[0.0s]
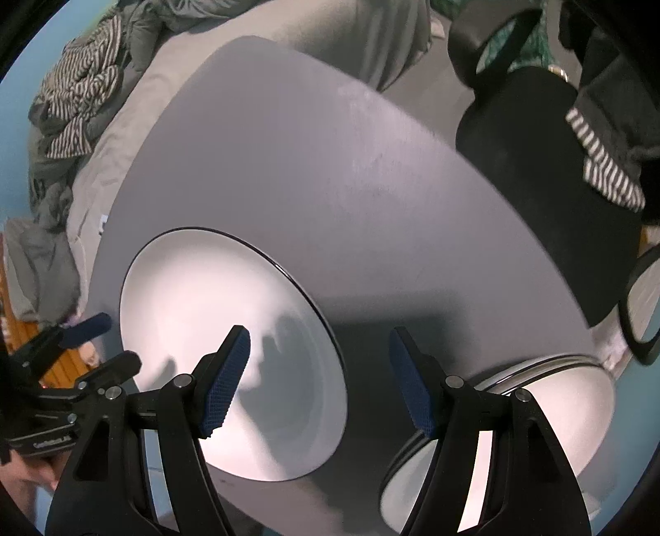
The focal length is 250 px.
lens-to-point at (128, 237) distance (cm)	18
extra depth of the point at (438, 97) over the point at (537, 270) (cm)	58
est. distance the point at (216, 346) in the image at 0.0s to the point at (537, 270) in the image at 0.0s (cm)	21
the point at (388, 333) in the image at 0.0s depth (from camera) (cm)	13
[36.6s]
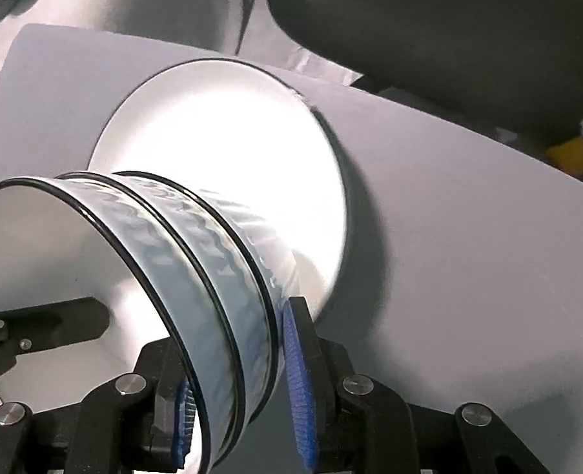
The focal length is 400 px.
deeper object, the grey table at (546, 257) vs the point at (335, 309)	point at (335, 309)
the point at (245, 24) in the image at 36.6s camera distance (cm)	99
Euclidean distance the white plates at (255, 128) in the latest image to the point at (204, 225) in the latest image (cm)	11
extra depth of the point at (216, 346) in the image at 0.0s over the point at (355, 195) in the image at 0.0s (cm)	3
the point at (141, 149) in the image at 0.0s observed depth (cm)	16
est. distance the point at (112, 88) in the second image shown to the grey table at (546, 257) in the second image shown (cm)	33
